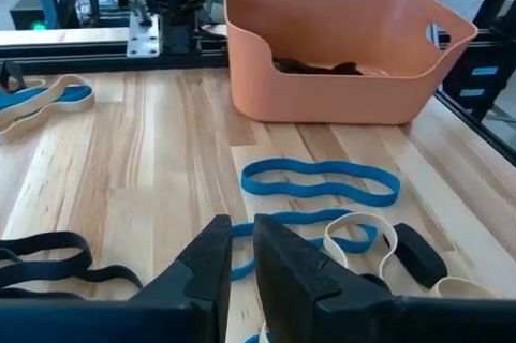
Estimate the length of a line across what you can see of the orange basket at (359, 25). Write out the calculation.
Actual size ≈ 24.9 cm
Edges: (228, 52), (457, 58)
Size in the image = sqrt((457 - 228)^2 + (58 - 52)^2) = 229 px
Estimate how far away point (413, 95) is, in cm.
40.6
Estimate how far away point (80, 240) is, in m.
0.285
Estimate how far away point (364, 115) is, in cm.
43.0
